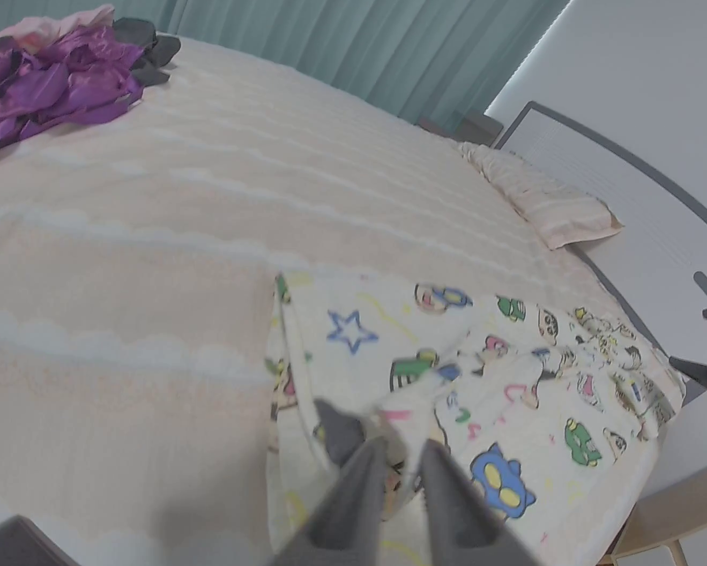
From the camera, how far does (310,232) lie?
0.704 ft

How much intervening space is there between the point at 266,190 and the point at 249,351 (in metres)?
0.155

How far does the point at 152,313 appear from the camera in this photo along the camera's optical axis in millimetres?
118

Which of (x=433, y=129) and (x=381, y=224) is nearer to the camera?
(x=381, y=224)

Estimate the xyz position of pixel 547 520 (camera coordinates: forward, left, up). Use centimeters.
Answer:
(9.5, -9.9, -13.0)

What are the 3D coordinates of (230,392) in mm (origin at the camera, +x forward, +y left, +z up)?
(109, 53, -45)

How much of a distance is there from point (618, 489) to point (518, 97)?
1.816 metres

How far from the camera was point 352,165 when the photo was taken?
0.367 m

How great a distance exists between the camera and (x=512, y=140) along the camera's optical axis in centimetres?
123.9

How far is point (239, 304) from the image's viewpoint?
14.3 centimetres

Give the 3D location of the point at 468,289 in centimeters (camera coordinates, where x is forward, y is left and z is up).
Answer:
(26.0, -11.3, -0.6)

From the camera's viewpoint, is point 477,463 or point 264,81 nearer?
point 477,463

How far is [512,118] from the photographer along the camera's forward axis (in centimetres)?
127.8

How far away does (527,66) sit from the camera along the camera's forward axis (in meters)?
1.193

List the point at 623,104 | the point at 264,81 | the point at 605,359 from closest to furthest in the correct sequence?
the point at 605,359 → the point at 264,81 → the point at 623,104

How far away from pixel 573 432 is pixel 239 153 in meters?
0.389

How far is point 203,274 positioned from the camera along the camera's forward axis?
0.482 feet

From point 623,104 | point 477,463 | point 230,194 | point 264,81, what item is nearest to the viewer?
point 477,463

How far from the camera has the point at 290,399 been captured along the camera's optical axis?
110 millimetres

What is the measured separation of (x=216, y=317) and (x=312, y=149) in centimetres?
28.5

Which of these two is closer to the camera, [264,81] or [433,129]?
[264,81]

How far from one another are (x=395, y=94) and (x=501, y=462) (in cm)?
169.9

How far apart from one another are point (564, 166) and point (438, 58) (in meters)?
0.909
